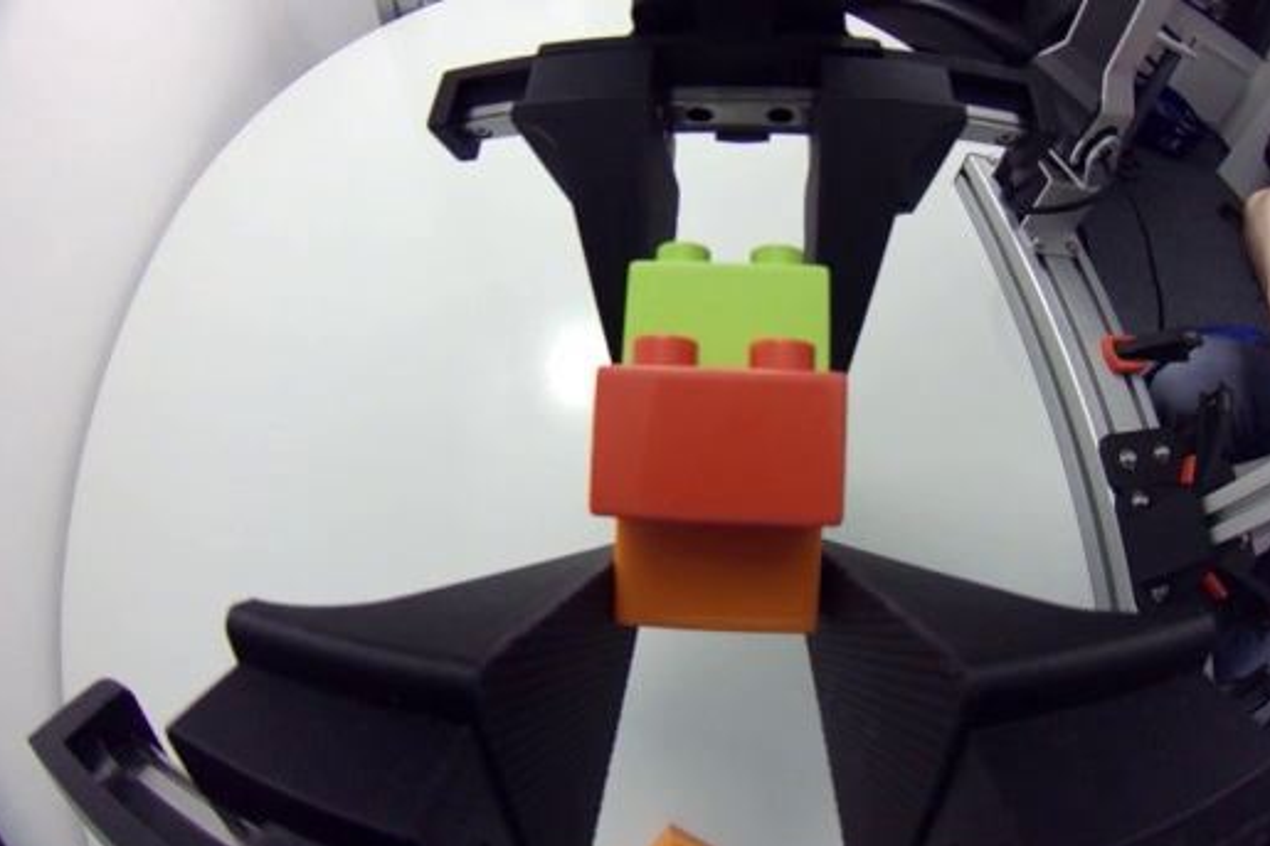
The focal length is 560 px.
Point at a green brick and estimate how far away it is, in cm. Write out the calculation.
Location: (723, 304)
Endpoints: (628, 302), (828, 308)
Size in the image = √((828 − 628)² + (308 − 302)²) = 200 px
Physical size ≈ 3.1 cm
Depth = focal length × physical size / size in the image = 560 × 3.1 / 200 = 8.7 cm
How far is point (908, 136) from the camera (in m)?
0.10
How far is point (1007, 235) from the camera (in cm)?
38.6
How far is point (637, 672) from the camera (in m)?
0.27
